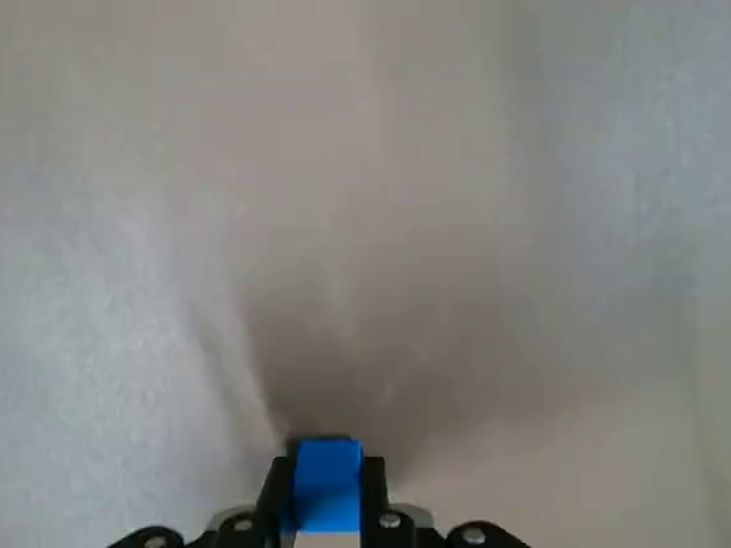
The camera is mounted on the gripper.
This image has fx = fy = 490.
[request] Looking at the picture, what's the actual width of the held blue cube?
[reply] 1.9 centimetres
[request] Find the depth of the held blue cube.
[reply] 13.5 centimetres.
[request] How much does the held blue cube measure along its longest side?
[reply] It's 2.7 centimetres long.
